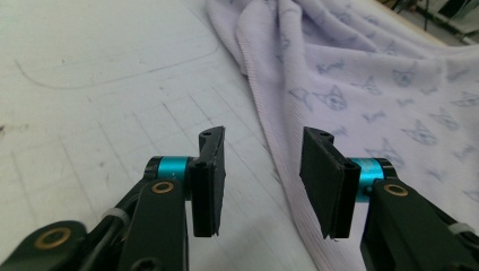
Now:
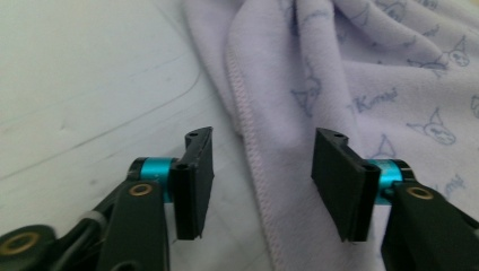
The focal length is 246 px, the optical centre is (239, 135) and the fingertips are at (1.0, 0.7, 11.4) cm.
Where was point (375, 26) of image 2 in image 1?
[330, 25]
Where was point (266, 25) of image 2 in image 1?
[261, 17]
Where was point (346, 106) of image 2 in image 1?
[310, 67]
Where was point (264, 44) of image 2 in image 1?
[260, 28]
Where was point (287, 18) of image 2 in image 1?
[274, 15]
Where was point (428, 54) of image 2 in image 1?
[367, 47]
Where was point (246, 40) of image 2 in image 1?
[249, 24]
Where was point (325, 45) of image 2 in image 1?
[295, 29]
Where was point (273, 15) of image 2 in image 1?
[265, 13]
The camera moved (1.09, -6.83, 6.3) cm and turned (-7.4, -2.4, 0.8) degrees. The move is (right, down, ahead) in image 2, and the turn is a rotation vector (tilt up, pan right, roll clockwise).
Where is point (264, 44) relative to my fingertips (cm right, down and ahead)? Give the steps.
In image 1: (260, 28)
Lens distortion: small
With the camera's turn undone = (260, 28) rotated by (7.4, 2.4, -0.8) degrees = (270, -13)
Disparity in y = -13 - 44 = -57 px
Pixels from centre = -13 - 135 = -148 px
Depth = (focal length × move down - pixels from centre × move ahead) / disparity = (246 × (-6.83) - (-148) × 6.3) / (-57) = (-1680.18 - (-932.4)) / (-57) = -747.78 / (-57) = 13.1 cm
Right of the camera = (x - centre x) × depth / focal length = (264 - 239) × 13.1 / 246 = 1.3 cm
Down from the camera = (y - centre y) × depth / focal length = (44 - 135) × 13.1 / 246 = -4.8 cm
Offset = (right, down, depth) - fingertips = (1.3, -4.8, 13.1) - (1.0, 0.7, 11.4) = (0.3, -5.5, 1.7) cm
Between the fingers? no
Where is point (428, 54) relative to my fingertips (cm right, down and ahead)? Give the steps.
In image 1: (367, 47)
Lens distortion: small
With the camera's turn undone = (367, 47) rotated by (7.4, 2.4, -0.8) degrees = (387, 4)
Disparity in y = 4 - 54 = -50 px
Pixels from centre = 4 - 135 = -131 px
Depth = (focal length × move down - pixels from centre × move ahead) / disparity = (246 × (-6.83) - (-131) × 6.3) / (-50) = (-1680.18 - (-825.3)) / (-50) = -854.88 / (-50) = 17.1 cm
Right of the camera ≈ 13.3 cm
Down from the camera ≈ -5.7 cm
Offset = (right, down, depth) - fingertips = (13.3, -5.7, 17.1) - (1.0, 0.7, 11.4) = (12.3, -6.4, 5.7) cm
Between the fingers? no
